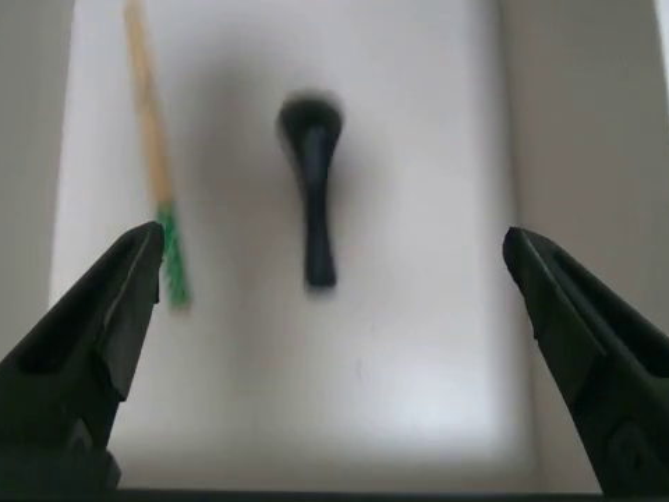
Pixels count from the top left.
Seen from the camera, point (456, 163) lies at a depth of 34.5 centimeters.
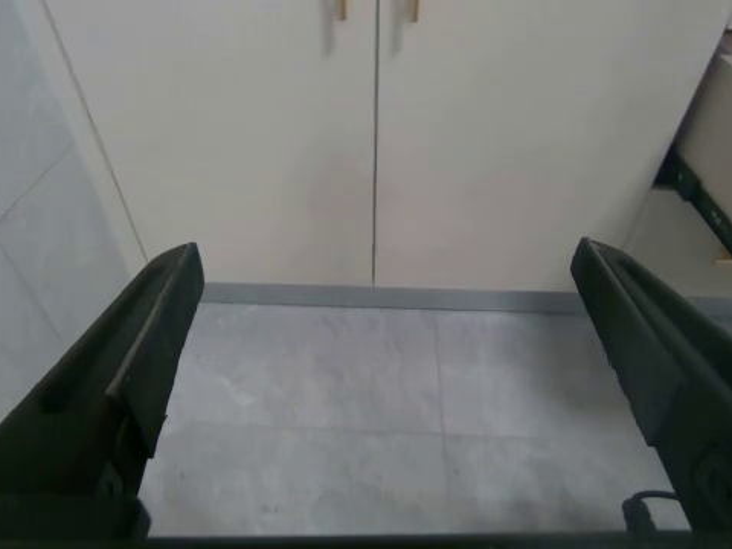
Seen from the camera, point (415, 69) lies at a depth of 65.7 centimeters.
